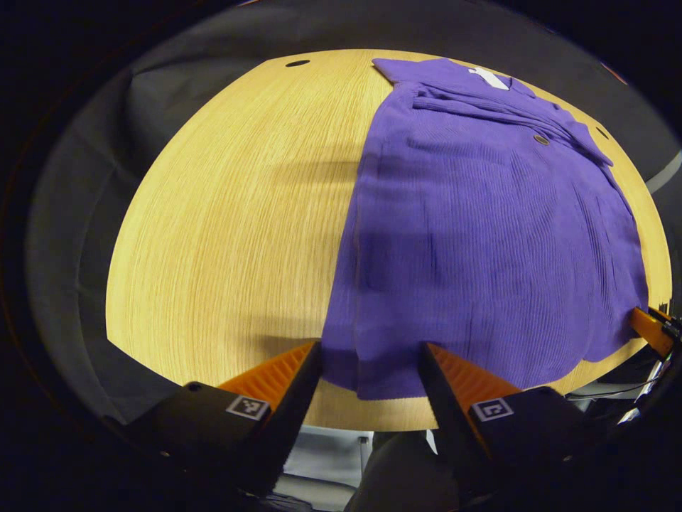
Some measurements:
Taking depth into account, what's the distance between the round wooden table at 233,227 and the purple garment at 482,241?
Estimated: 20.4 centimetres.
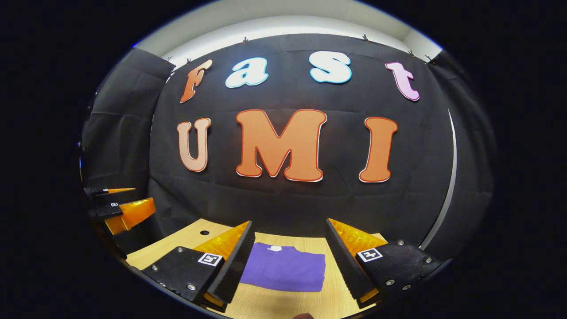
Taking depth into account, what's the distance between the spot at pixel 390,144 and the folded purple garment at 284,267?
Estimated: 69.4 centimetres.
